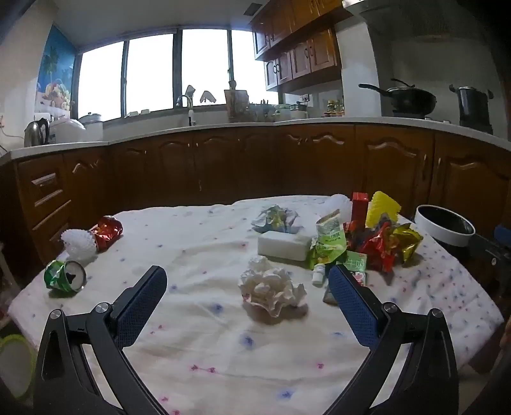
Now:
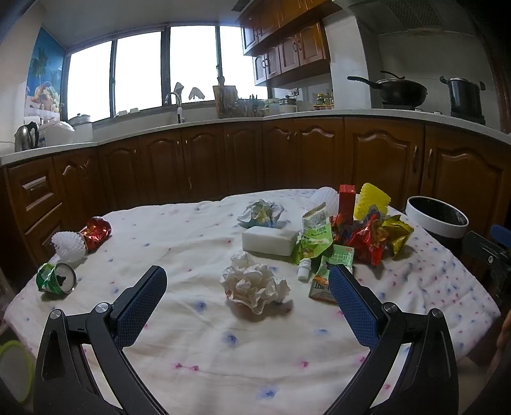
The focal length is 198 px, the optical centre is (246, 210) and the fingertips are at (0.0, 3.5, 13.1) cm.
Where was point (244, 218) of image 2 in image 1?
[259, 222]
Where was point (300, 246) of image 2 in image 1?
[314, 251]
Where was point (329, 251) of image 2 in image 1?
[343, 256]
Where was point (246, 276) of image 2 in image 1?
[265, 280]
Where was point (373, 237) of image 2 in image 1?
[385, 244]
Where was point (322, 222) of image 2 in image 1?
[336, 229]
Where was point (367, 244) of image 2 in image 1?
[379, 250]
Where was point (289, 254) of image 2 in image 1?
[303, 259]
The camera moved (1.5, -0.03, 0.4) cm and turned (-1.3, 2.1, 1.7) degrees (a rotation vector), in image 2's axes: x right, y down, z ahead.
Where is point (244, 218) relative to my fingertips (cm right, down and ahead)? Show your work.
Match in image 1: (259, 222)
Lens distortion: small
With the camera's turn undone = (259, 222) rotated by (1.3, -2.1, -1.7) degrees = (252, 217)
Shift in x = 252 - 244 = 8 px, too small to triangulate
Depth ≈ 37.4 cm
Right of the camera ≈ -0.2 cm
Down from the camera ≈ 1.5 cm
Offset = (right, down, depth) - fingertips = (-0.2, 1.5, 37.4) - (0.0, 3.5, 13.1) = (-0.2, -2.0, 24.3) cm
Would the fingertips close on that exact spot? no
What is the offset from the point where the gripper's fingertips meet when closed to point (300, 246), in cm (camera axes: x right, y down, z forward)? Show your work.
Match in image 1: (314, 251)
Lens distortion: small
With the camera's turn undone = (314, 251) rotated by (1.3, -2.1, -1.7) degrees = (307, 244)
Shift in x = 307 - 300 = 7 px, too small to triangulate
Depth ≈ 28.0 cm
Right of the camera ≈ 8.0 cm
Down from the camera ≈ 5.3 cm
Offset = (right, down, depth) - fingertips = (8.0, 5.3, 28.0) - (0.0, 3.5, 13.1) = (8.0, 1.8, 14.9) cm
Would the fingertips close on that exact spot? no
